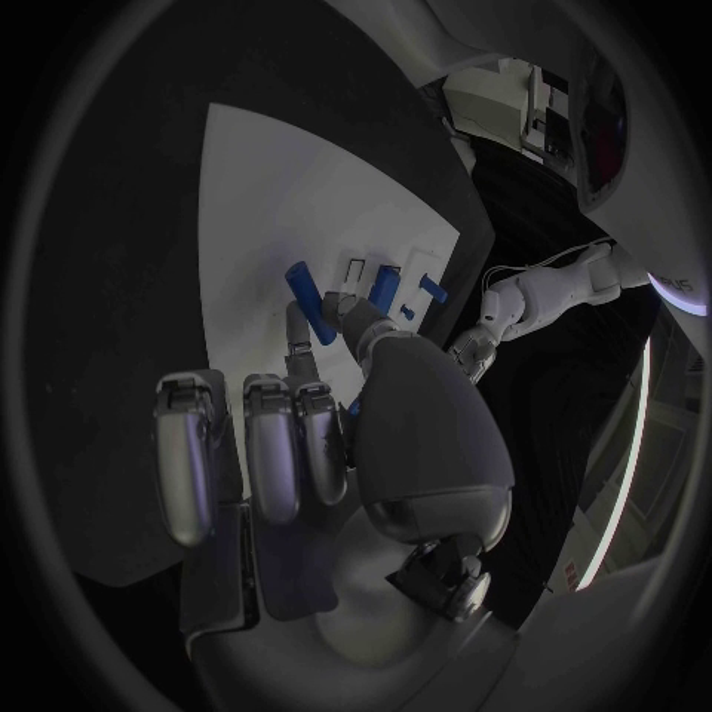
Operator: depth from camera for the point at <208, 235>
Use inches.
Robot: 3.7 inches
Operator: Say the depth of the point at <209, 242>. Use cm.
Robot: 9.6 centimetres
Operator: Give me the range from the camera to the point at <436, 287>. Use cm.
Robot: 27.8 centimetres
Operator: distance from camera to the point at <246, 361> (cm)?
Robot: 15.7 centimetres
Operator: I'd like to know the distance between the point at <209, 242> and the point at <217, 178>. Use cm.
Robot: 3.1 centimetres
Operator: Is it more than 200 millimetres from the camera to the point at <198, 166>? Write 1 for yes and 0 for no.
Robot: 0
